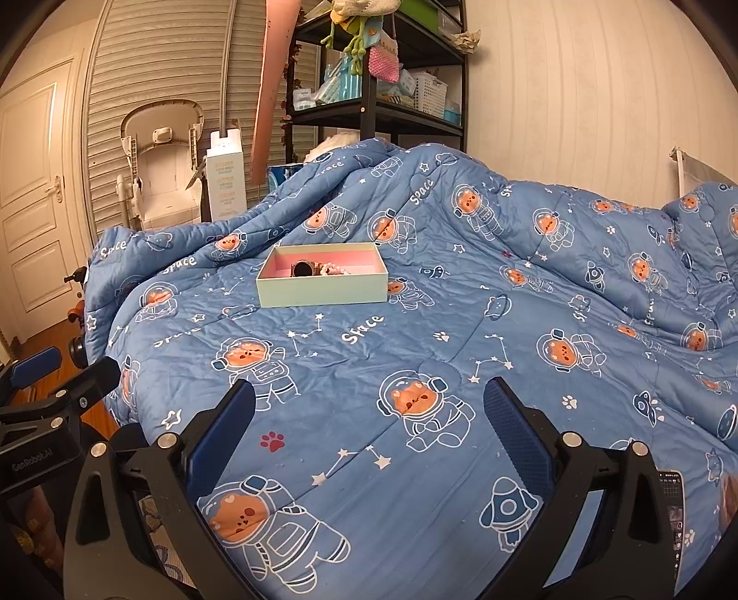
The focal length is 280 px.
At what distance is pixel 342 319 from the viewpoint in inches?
15.34

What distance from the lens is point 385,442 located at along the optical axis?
0.717ft

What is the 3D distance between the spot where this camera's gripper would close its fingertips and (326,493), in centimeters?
11.9

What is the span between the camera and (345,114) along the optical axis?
2.748 ft

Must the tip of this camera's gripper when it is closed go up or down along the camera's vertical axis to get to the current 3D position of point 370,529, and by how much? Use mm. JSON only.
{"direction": "down", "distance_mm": 121}

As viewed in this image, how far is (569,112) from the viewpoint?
86.1 cm

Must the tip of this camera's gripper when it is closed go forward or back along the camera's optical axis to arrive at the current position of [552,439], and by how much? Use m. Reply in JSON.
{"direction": "back", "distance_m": 0.065}

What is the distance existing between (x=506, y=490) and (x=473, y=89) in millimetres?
1673

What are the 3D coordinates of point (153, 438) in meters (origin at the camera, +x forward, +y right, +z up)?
(0.193, -0.210, -0.138)

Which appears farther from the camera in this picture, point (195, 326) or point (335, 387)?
point (195, 326)

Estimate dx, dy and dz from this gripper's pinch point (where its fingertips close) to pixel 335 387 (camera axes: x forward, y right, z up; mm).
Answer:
(146, -35, -54)

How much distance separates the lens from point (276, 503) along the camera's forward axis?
0.513ft

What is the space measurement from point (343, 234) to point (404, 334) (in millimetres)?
297

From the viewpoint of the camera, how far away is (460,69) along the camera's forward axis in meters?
1.111

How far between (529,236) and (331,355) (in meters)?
0.474

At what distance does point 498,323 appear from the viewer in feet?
1.247

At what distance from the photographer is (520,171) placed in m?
1.179

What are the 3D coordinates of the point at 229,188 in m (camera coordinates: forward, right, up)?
(0.716, -0.408, 0.320)

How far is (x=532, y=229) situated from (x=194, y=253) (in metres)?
0.708

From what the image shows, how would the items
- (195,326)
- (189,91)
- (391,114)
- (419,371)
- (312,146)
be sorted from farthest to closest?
(312,146) → (189,91) → (391,114) → (195,326) → (419,371)

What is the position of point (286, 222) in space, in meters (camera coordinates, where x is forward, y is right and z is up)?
(0.583, -0.177, 0.164)

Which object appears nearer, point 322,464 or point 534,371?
point 322,464

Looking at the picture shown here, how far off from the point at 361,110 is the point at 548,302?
0.793m

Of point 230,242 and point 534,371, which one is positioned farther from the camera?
point 230,242

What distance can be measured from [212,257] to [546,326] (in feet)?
1.982

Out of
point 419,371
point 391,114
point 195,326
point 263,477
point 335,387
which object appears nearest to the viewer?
point 263,477

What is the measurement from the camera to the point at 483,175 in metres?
0.582
